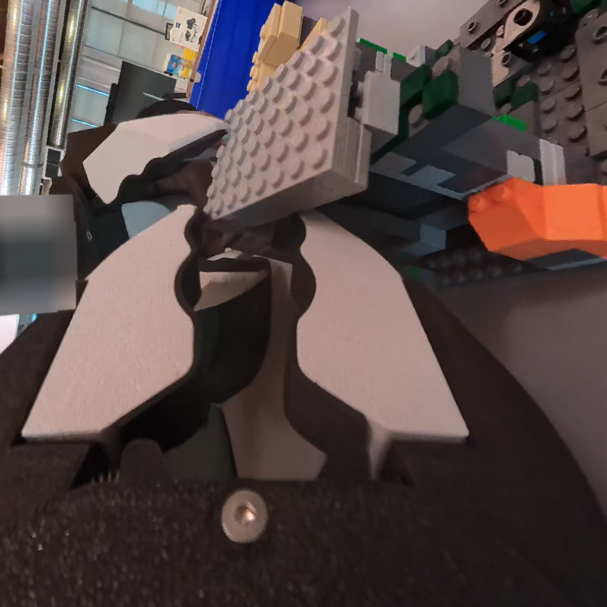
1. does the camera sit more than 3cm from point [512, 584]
Yes
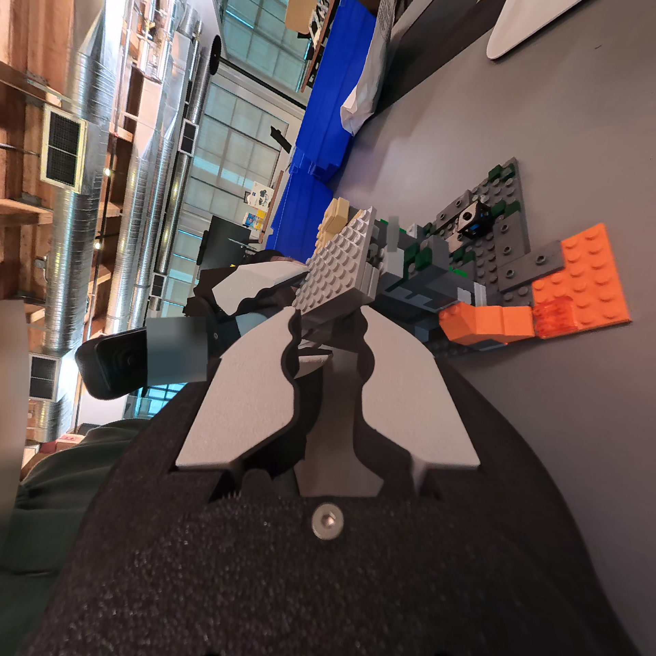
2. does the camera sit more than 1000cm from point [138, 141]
No
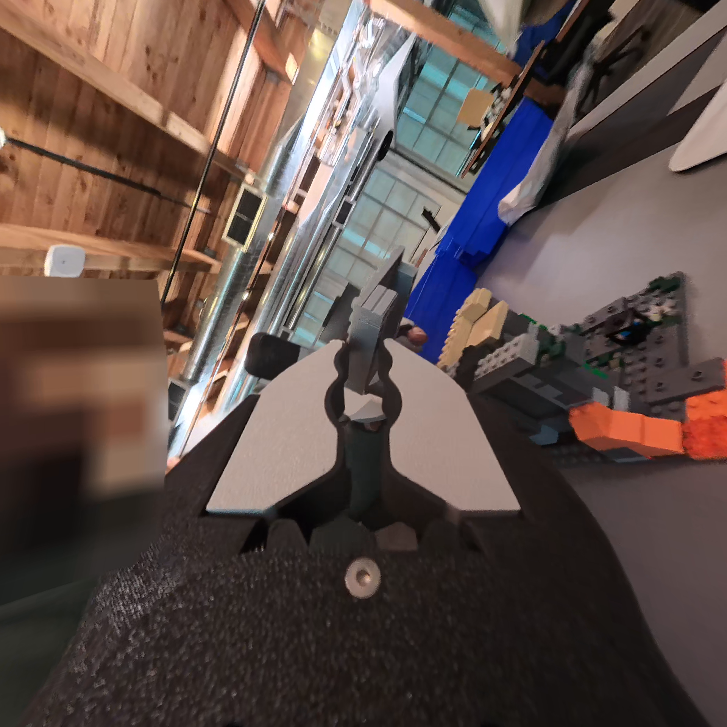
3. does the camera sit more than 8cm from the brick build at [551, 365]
Yes
